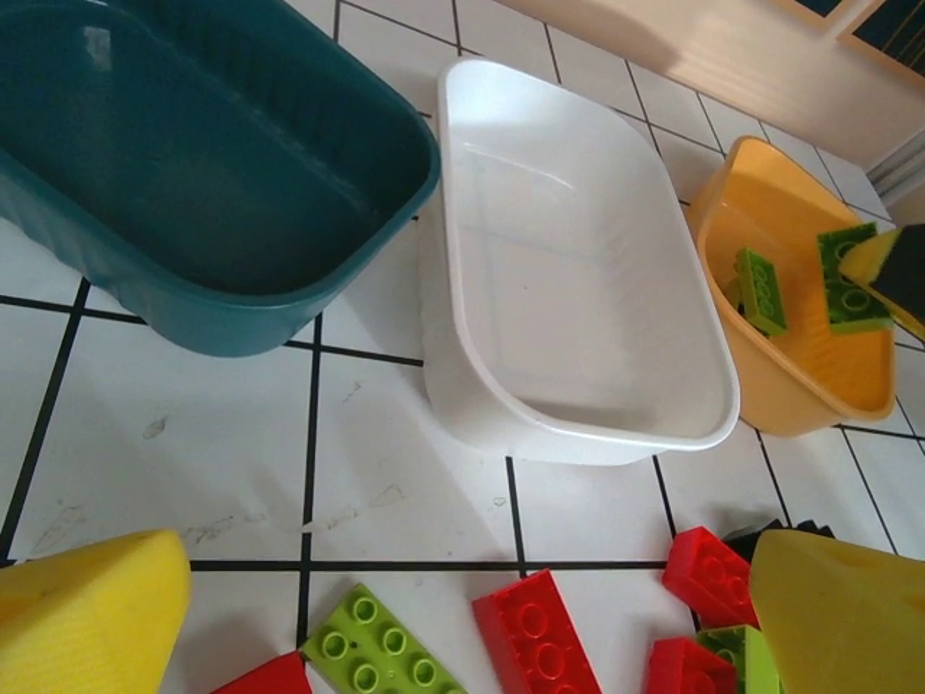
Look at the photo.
Prompt: Someone named the side of the red lego at pixel (535, 636) that the green lego at pixel (369, 651) is on and got it wrong. Which side did they name, left or right?
Response: Right

Prompt: Copying the photo's arrangement of the red lego at pixel (535, 636) and the green lego at pixel (369, 651) onto a shelf, which side would the green lego at pixel (369, 651) occupy, right or left?
Response: Left

